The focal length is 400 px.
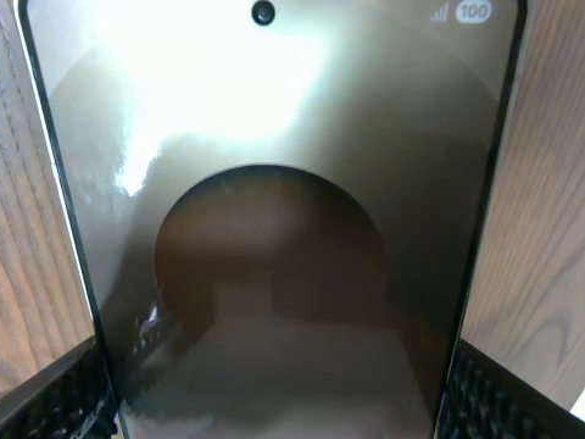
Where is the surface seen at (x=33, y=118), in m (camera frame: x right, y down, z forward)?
(-0.116, -0.045, 0.174)

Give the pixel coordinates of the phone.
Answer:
[273,146]

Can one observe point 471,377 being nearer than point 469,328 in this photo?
Yes

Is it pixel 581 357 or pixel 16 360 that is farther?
pixel 581 357

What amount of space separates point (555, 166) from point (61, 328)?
335mm

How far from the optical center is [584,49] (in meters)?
0.224

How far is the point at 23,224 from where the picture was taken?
19.8cm

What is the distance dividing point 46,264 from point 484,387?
220mm

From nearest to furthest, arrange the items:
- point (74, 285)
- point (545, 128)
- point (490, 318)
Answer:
point (74, 285) < point (545, 128) < point (490, 318)

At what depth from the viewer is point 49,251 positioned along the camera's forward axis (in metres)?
0.209

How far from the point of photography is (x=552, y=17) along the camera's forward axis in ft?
0.688

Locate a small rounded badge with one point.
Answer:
(475, 11)

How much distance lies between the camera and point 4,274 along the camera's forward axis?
21.0 cm

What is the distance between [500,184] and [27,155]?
0.898 feet

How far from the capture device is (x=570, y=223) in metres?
0.302

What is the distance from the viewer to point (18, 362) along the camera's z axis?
243 millimetres

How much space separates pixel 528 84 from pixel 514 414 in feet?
0.725

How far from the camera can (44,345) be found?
24.1 centimetres

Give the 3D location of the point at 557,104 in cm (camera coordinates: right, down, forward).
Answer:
(16.1, -7.0, 24.1)
